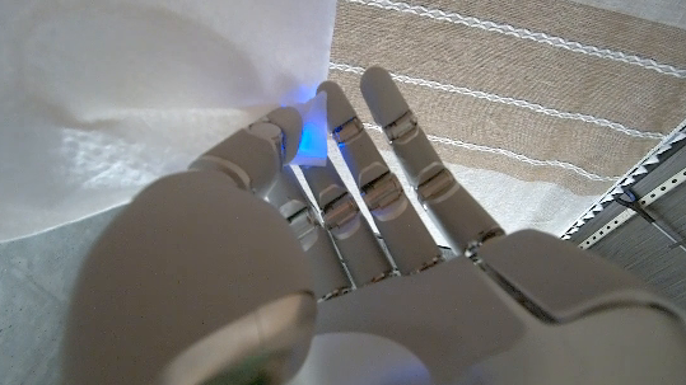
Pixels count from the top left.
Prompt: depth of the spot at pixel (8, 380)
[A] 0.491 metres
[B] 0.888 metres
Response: [B]

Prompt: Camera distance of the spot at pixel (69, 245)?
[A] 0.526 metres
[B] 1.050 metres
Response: [B]

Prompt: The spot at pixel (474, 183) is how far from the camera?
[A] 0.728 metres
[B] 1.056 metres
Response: [A]

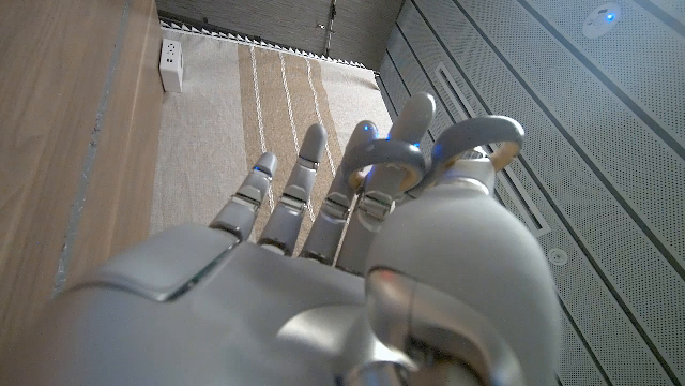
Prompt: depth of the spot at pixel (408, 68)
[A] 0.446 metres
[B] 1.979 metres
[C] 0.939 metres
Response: [B]

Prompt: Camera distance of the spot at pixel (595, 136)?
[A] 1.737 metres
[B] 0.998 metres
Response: [B]

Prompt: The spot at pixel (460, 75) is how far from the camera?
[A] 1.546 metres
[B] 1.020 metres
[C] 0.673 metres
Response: [A]

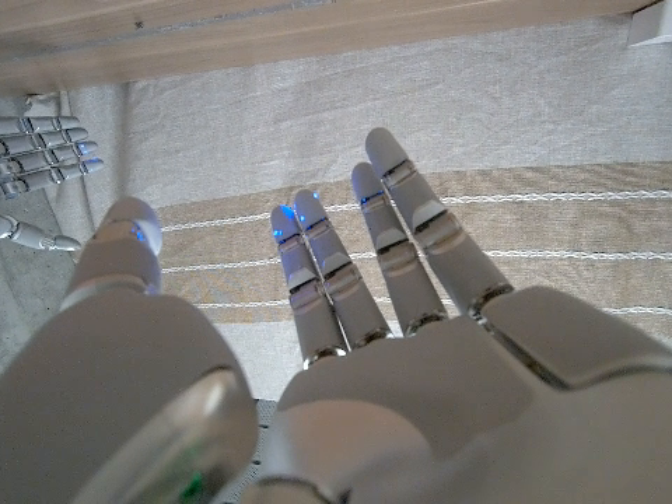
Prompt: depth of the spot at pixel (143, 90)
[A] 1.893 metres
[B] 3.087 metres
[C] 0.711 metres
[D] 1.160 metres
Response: [C]

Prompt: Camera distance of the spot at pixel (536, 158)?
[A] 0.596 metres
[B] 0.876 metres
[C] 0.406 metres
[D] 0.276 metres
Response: [A]

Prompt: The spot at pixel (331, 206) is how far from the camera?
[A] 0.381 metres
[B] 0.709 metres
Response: [B]

